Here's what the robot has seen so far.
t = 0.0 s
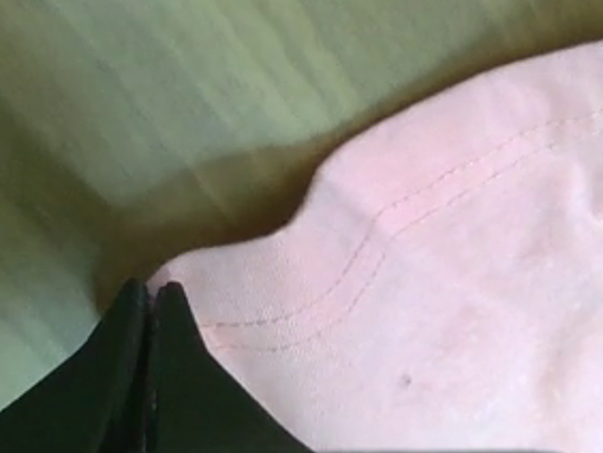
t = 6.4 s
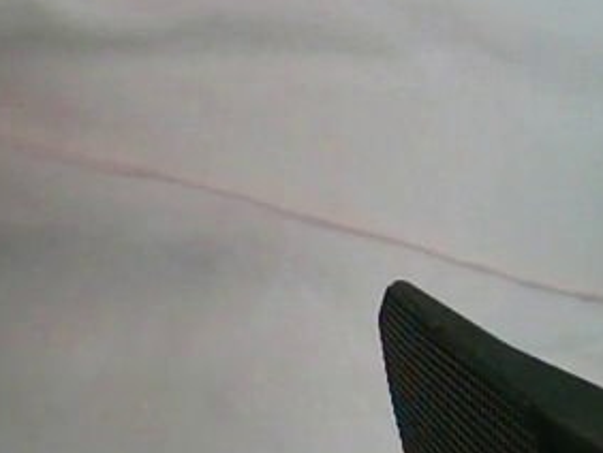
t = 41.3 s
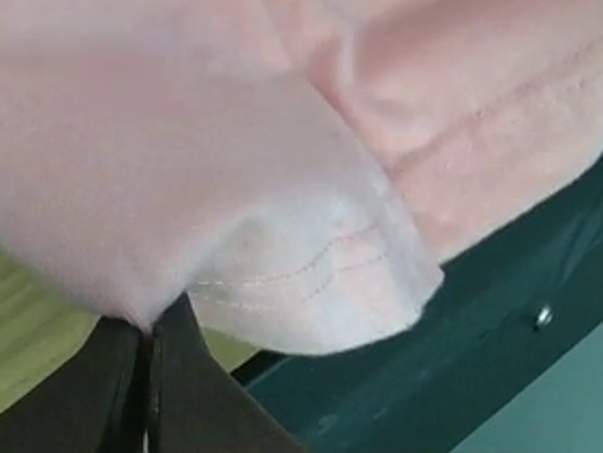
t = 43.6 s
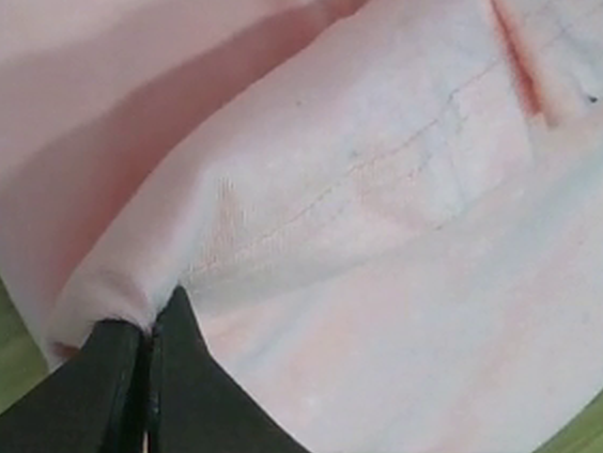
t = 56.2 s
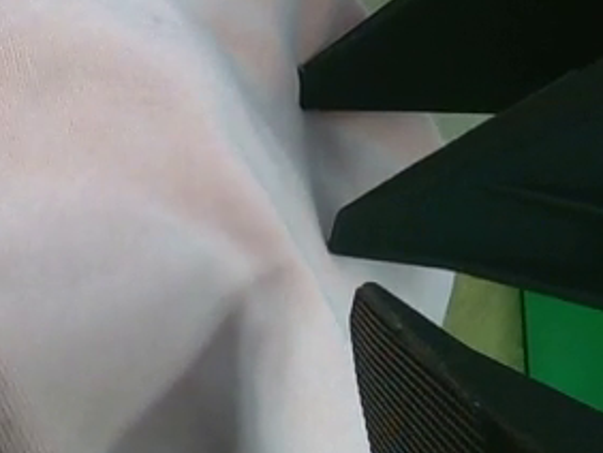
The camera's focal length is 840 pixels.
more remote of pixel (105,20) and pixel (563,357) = Pixel (563,357).
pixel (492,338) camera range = 17.1 inches.
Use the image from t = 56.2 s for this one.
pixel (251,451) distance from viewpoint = 6.1 inches.
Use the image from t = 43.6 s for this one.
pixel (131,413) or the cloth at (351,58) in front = Pixel (131,413).
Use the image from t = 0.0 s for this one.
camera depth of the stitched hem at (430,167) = 7.1 inches.
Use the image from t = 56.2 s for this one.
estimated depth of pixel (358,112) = 10.4 inches.
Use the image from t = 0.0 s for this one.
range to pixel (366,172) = 6.9 inches.
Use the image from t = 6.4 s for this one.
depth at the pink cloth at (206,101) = 8.3 inches.
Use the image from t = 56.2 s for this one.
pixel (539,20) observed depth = 9.7 inches.
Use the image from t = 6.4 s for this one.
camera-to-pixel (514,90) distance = 10.9 inches.
